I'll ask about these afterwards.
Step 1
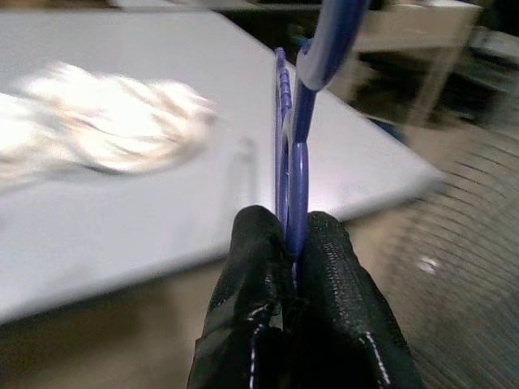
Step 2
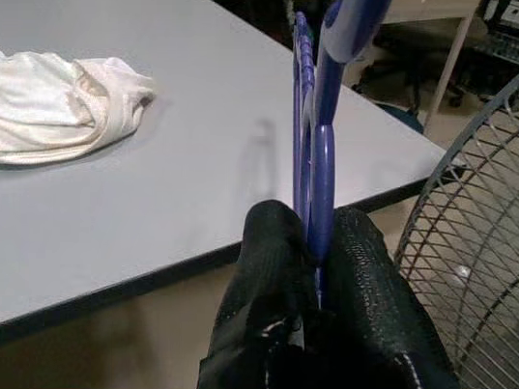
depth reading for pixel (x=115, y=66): 14 inches
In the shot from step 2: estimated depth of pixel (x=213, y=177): 11 inches
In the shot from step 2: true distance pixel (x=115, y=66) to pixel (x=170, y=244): 8 inches
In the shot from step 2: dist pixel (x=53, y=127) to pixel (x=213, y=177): 5 inches
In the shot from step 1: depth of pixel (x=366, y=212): 11 inches
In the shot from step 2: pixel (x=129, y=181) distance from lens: 11 inches
